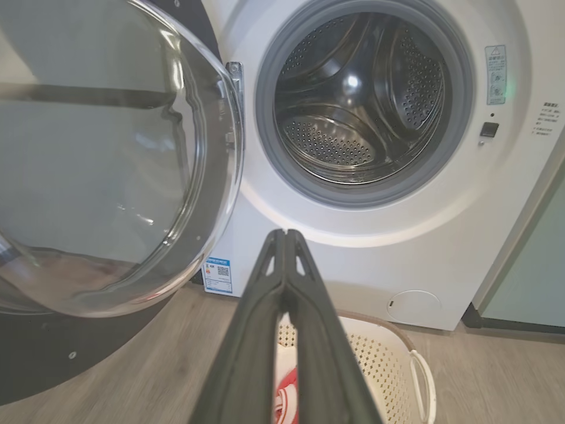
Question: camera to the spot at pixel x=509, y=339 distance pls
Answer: Approx. 66.6 cm

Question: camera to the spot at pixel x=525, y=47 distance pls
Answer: Approx. 35.0 cm

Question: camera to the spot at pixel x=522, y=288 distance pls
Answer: Approx. 55.7 cm

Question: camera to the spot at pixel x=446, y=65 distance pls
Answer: Approx. 38.8 cm

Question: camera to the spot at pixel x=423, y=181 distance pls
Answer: Approx. 49.1 cm

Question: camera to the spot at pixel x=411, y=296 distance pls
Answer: Approx. 61.5 cm

